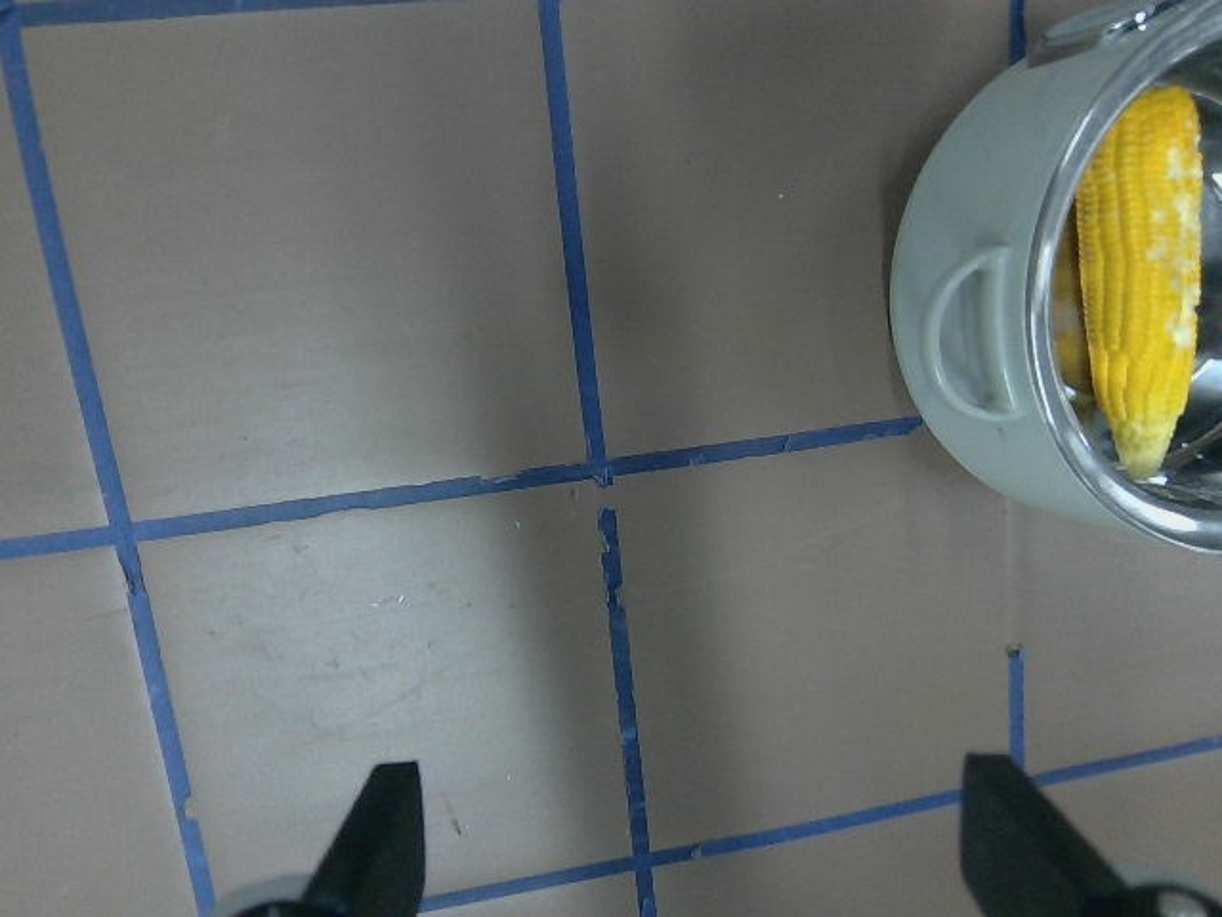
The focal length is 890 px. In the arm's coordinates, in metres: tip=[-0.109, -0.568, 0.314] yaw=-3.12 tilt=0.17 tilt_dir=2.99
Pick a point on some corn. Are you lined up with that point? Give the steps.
Corn: pixel (1138, 191)
Where the gripper would land: (542, 489)
Error right in the picture ~ 0.263 m
Error up in the picture ~ 0.138 m
Picture right, in the arm's axes = (cos(yaw), sin(yaw)) = (cos(-3.12), sin(-3.12)) = (-1.000, -0.022)
Picture up, in the arm's axes = (-sin(yaw), cos(yaw)) = (0.022, -1.000)
Move = error right * picture right + error up * picture up = 0.263 * (-1.000, -0.022) + 0.138 * (0.022, -1.000) = (-0.260, -0.144) m
New position = tip + move = (-0.109, -0.568) + (-0.260, -0.144) = (-0.369, -0.712) m
Distance to move = sqrt((-0.260)**2 + (-0.144)**2) = 0.297 m
Lined up (within 0.02 m)? 0.297 >= 0.02, so no
